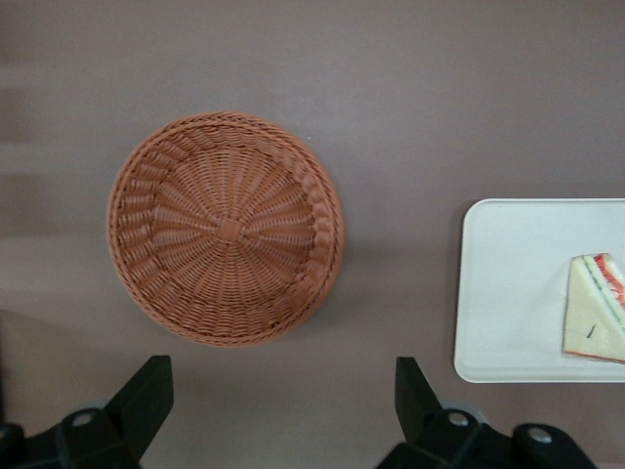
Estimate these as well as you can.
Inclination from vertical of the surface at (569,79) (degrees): 90
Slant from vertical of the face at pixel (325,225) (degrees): 27
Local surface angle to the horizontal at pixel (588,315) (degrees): 0
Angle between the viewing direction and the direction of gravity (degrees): 9
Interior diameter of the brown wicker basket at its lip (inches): 10.8
